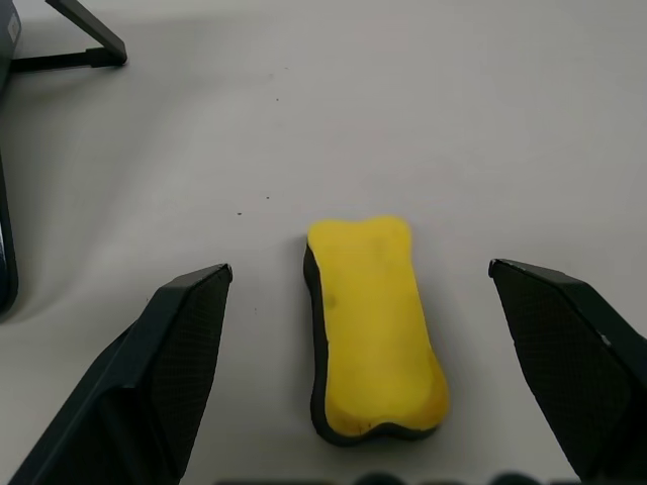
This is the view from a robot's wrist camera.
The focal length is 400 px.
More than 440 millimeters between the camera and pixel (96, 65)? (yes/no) no
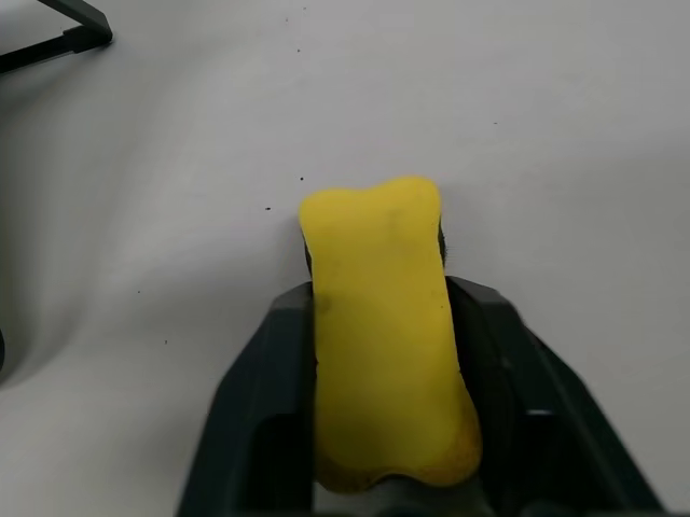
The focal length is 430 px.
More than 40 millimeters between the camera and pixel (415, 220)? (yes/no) yes
